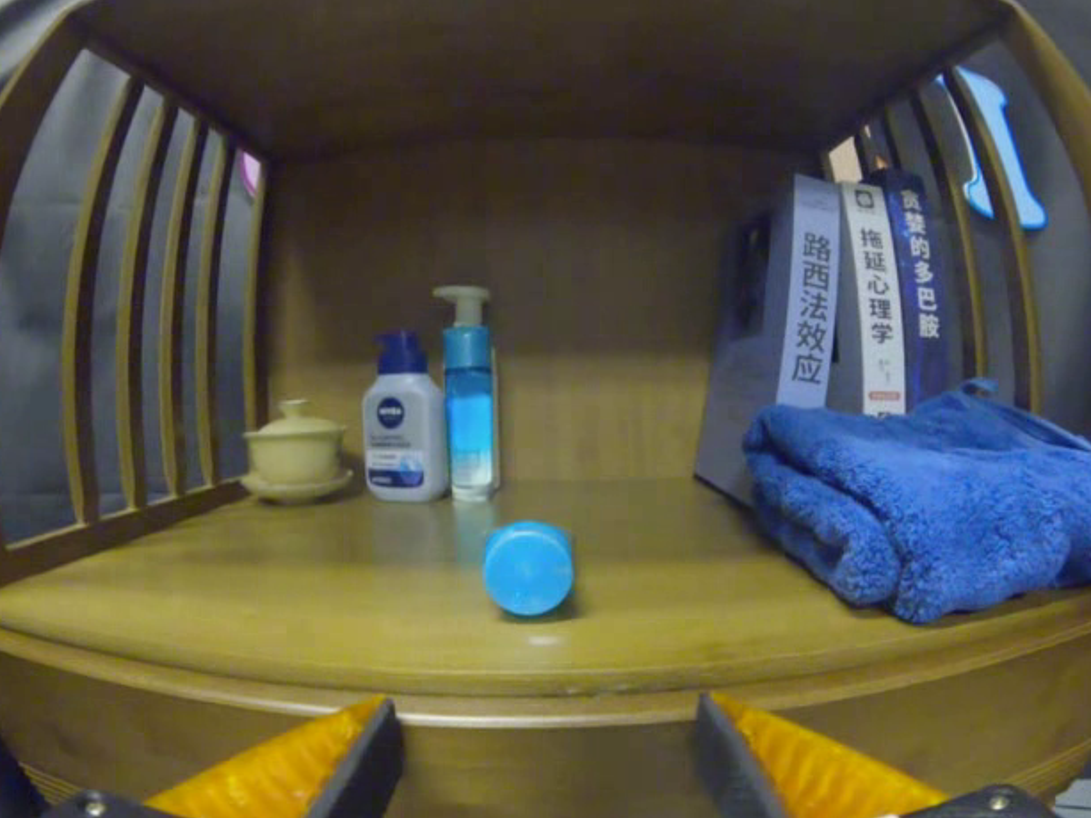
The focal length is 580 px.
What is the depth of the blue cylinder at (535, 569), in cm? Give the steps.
True size ≈ 3.2 cm
Edges: (481, 569), (573, 569)
Size in the image = 573 - 481 = 92 px
Depth = focal length · true size / size in the image = 580 · 3.2 / 92 = 20.2 cm
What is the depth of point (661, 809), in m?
0.153
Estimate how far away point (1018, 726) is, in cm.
15.7
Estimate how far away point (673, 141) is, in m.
0.471
